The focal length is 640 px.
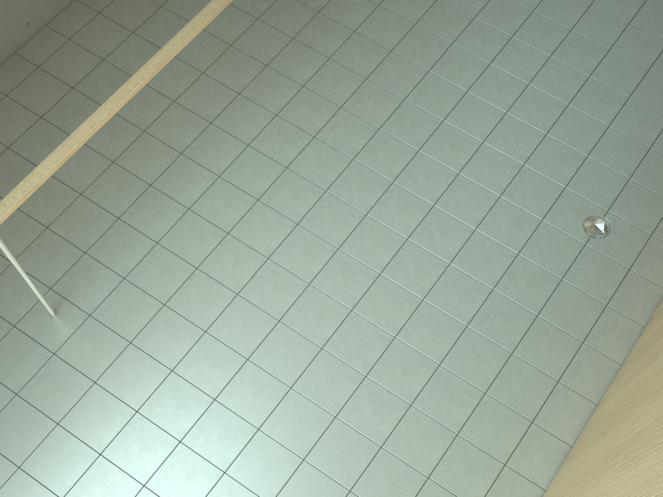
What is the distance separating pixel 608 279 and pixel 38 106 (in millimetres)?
4023

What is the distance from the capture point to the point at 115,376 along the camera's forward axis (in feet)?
12.4

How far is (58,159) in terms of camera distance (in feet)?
11.7

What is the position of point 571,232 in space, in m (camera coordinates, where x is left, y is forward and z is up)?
(-1.58, 4.48, 0.09)

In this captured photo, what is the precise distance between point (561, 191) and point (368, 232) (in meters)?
1.35

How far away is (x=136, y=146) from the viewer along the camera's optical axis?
479cm

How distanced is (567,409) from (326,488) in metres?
1.52

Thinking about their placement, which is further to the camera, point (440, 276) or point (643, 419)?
point (440, 276)

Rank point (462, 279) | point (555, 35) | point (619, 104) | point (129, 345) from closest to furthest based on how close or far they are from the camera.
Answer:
point (129, 345) → point (462, 279) → point (619, 104) → point (555, 35)

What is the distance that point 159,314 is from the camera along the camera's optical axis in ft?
13.3

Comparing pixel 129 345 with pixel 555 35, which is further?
pixel 555 35

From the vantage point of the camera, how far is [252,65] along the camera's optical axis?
5240 mm

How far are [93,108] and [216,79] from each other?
88cm

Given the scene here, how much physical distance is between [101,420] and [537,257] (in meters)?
2.91

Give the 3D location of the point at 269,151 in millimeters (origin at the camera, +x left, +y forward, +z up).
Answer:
(423, 4794, 616)

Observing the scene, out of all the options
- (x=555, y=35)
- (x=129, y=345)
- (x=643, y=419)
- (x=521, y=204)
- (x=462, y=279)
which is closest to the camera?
(x=643, y=419)

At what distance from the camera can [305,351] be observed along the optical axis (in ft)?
12.9

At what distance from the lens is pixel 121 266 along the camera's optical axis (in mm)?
4236

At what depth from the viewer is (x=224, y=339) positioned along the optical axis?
3.95 meters

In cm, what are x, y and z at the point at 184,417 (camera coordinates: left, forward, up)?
(86, 365, -95)

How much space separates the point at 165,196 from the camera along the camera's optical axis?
455 centimetres

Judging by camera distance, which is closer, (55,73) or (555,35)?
(55,73)

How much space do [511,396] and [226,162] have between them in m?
2.46
